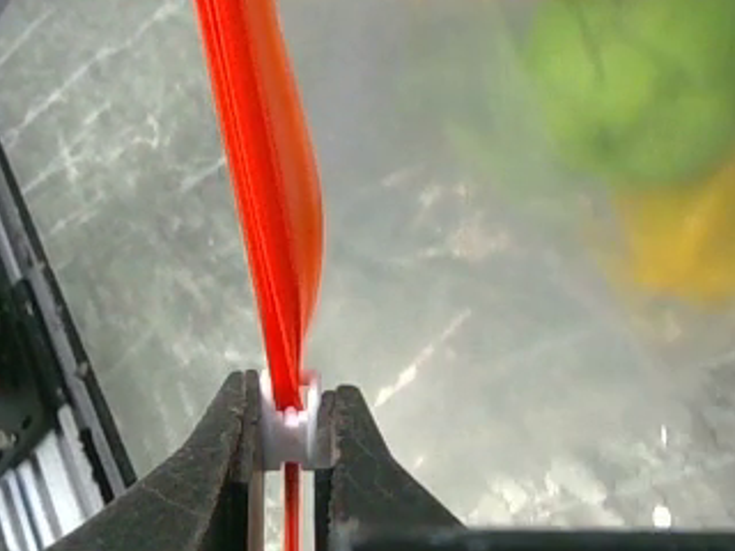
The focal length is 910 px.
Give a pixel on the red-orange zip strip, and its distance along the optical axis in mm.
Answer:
(256, 90), 134 mm

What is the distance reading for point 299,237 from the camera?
0.461 feet

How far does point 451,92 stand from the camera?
1.401 ft

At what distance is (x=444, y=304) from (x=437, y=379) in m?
0.034

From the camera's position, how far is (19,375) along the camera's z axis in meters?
0.574

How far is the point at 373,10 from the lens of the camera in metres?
0.467

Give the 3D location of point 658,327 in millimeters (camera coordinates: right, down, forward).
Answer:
(110, 20, 345)

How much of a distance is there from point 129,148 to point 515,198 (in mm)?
287

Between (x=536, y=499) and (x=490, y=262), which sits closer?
(x=536, y=499)

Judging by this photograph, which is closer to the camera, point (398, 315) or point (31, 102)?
point (398, 315)

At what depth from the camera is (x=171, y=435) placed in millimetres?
491

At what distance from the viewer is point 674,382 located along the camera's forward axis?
0.336 metres

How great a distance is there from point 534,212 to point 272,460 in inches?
10.69

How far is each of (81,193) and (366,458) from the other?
0.533m

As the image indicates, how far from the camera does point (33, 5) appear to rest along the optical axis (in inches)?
27.46

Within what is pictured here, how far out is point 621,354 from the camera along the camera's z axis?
13.80 inches

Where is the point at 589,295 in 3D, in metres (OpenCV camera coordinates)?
(0.088, 0.008, 0.364)
